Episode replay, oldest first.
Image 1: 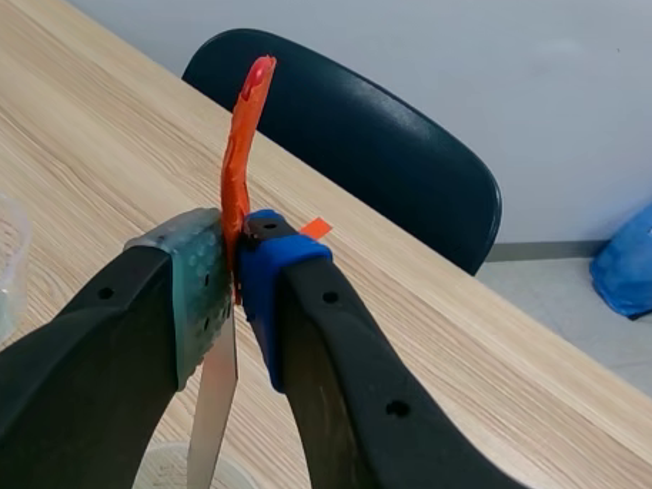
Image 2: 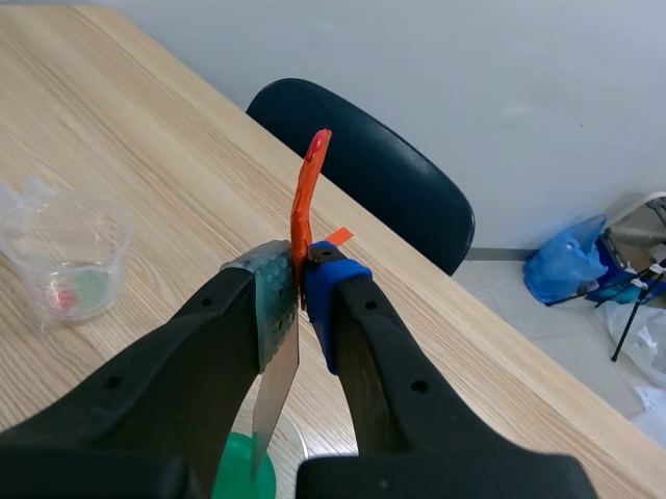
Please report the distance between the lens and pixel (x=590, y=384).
161 cm
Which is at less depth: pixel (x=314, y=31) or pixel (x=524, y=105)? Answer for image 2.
Pixel (x=314, y=31)
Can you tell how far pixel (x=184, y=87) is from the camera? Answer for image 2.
67 cm
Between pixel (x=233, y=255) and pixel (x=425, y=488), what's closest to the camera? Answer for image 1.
Pixel (x=425, y=488)
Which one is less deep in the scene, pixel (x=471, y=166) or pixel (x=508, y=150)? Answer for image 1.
Pixel (x=471, y=166)
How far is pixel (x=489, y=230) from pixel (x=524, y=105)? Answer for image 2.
59 cm
